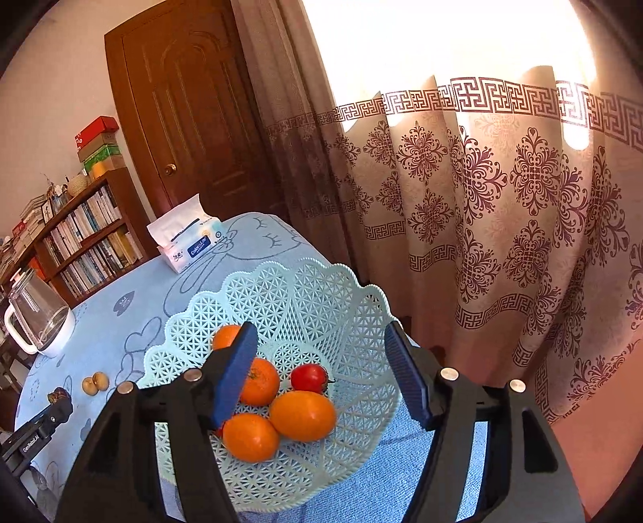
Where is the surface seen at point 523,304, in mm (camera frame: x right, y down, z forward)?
(435, 87, 389)

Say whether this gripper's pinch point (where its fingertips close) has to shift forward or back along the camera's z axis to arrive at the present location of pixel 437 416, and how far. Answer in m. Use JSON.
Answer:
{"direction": "back", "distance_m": 0.071}

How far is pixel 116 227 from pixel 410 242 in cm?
135.7

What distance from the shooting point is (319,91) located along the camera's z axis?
796 mm

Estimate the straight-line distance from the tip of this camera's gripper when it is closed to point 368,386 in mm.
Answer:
60

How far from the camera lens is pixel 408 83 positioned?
0.388 m

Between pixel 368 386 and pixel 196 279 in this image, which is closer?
pixel 368 386

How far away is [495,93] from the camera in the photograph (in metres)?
0.198

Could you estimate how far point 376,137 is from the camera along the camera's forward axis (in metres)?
0.639

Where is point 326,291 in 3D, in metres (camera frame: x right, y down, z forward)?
(0.007, 0.025, 0.221)

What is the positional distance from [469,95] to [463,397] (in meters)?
0.334

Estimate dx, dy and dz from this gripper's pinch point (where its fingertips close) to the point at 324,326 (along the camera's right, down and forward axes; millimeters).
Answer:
(4, 20, 89)

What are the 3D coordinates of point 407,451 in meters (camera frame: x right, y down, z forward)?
(0.057, 0.121, 0.117)

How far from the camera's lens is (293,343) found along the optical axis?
0.735 ft

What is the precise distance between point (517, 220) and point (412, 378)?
0.394 metres

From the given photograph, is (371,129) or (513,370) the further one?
(371,129)

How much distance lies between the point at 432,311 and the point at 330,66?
78.9cm

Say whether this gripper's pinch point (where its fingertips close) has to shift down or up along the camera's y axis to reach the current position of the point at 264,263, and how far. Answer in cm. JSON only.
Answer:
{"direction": "up", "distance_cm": 3.6}

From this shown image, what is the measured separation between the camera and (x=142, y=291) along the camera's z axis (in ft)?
1.259

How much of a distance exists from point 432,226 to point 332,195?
0.569 metres

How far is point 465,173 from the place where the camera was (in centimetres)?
29.7

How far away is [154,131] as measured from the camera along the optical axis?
1.003 meters

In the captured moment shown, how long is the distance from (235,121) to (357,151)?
0.874 meters

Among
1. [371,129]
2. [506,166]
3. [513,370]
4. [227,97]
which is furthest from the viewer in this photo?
[227,97]

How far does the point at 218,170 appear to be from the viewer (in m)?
1.241

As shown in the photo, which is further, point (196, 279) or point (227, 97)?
point (227, 97)

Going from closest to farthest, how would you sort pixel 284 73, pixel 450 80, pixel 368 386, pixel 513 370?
pixel 368 386
pixel 450 80
pixel 513 370
pixel 284 73
